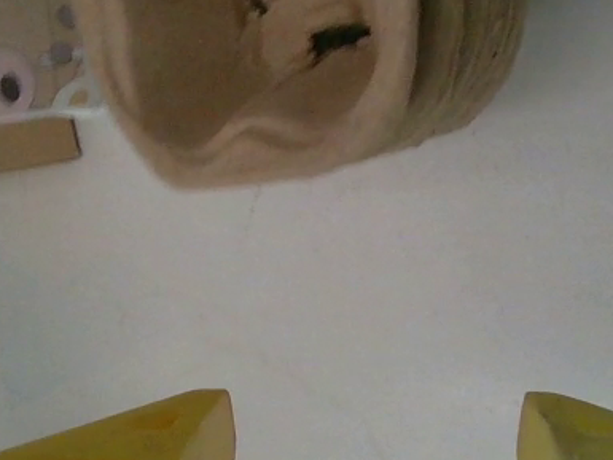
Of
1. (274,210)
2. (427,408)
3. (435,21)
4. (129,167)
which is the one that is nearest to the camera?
(435,21)

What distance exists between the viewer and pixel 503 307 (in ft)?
0.686

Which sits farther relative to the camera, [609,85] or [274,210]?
[274,210]

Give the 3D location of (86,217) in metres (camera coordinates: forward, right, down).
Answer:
(0.357, -0.120, -0.007)

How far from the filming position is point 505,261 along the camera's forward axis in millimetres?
204

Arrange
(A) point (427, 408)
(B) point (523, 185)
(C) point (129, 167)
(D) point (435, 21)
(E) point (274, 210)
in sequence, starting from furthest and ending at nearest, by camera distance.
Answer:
(C) point (129, 167), (E) point (274, 210), (A) point (427, 408), (B) point (523, 185), (D) point (435, 21)

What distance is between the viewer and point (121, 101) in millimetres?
169

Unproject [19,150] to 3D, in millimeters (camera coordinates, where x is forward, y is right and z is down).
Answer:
(318, -139, -39)

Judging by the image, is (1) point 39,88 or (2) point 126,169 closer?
(1) point 39,88

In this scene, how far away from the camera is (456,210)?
0.211 meters

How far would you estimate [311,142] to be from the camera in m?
0.130

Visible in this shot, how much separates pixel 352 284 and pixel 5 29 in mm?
146

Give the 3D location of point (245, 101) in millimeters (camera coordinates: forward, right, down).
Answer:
(175, -17, -36)

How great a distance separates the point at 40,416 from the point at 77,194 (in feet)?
0.637

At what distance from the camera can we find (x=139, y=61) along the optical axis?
16.6 centimetres

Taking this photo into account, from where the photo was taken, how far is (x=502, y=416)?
0.727 ft

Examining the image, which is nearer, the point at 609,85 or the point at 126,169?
the point at 609,85

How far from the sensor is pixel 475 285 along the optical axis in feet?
0.701

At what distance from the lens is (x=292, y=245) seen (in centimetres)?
26.4

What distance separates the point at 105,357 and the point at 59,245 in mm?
71

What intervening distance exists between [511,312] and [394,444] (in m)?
0.085

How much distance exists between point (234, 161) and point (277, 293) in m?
0.138

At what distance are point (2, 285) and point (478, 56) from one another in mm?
409
